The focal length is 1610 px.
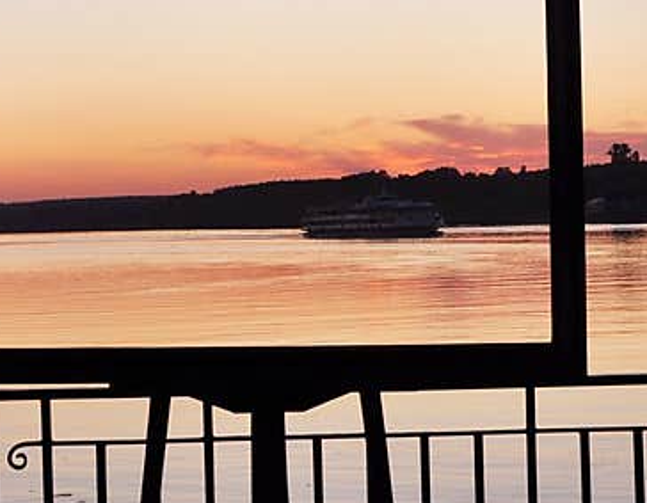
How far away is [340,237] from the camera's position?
3510 millimetres

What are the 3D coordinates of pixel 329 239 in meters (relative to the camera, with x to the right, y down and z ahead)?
(0.01, -0.03, 3.50)

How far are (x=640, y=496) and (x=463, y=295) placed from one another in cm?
111

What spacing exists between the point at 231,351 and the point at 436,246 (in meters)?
0.62

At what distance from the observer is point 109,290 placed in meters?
3.59

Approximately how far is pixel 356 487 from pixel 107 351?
12359 mm

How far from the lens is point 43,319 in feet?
12.1

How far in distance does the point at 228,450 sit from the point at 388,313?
16656 mm

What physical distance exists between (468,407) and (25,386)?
19.1 metres

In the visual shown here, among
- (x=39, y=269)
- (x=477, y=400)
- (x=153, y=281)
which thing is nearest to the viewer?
(x=39, y=269)

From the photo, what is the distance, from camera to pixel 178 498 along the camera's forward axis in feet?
52.4

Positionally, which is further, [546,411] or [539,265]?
[546,411]

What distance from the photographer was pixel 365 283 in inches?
144

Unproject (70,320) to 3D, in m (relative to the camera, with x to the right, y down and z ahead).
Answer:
(-0.57, 0.16, 3.71)

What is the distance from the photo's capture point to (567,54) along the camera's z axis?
346 centimetres

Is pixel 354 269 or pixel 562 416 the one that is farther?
pixel 562 416

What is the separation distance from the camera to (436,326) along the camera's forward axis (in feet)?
11.9

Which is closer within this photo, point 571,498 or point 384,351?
point 384,351

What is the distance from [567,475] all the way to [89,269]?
14.1 m

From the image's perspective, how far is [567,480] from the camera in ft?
53.4

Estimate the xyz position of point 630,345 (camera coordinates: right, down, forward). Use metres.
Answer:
(6.27, 1.94, 32.63)

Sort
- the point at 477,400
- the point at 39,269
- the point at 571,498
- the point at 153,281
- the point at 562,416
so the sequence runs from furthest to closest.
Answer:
the point at 477,400, the point at 562,416, the point at 571,498, the point at 153,281, the point at 39,269

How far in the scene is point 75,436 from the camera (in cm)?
2015
